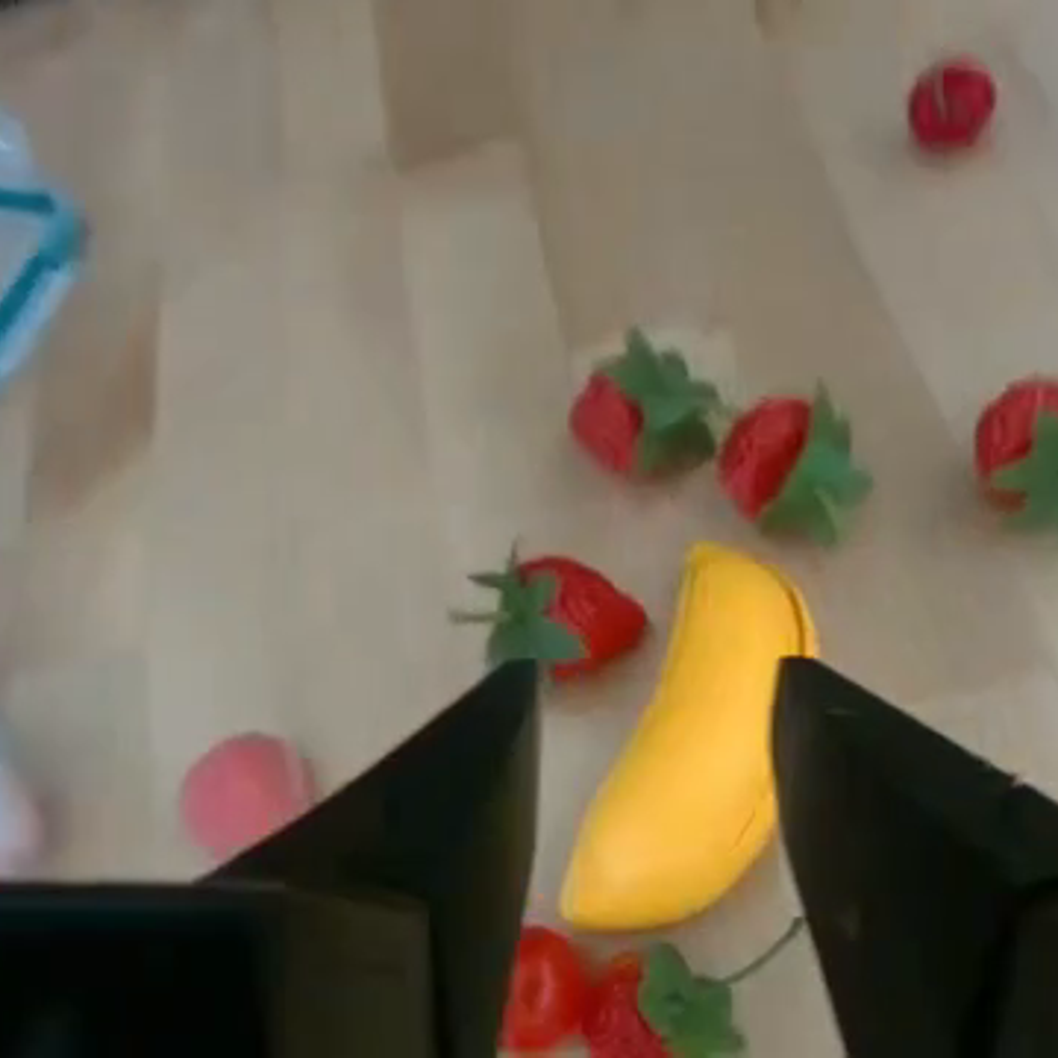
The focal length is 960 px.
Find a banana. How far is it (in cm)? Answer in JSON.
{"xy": [680, 818], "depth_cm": 19.6}
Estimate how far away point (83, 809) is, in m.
0.258
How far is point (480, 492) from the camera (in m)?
0.276
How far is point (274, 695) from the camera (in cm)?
26.1
